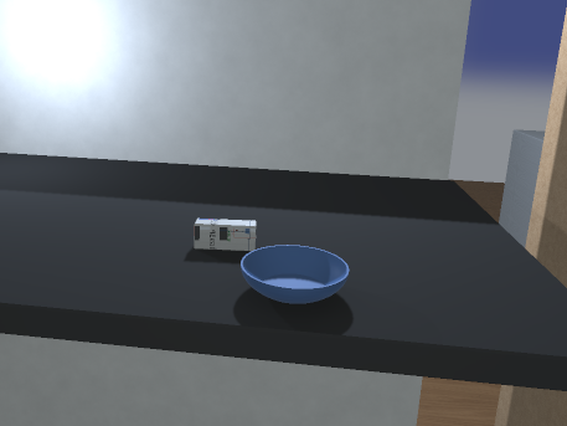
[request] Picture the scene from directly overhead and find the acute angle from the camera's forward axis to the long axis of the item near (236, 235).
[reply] 88°.
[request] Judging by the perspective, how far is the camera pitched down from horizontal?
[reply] 17°.
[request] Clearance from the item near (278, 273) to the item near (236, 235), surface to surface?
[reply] 0.054 m.
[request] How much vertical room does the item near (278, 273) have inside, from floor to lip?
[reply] 0.023 m.
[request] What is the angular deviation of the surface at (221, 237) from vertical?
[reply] 0°.
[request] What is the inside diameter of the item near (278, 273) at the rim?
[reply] 0.097 m.
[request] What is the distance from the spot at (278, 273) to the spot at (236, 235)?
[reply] 0.084 m.
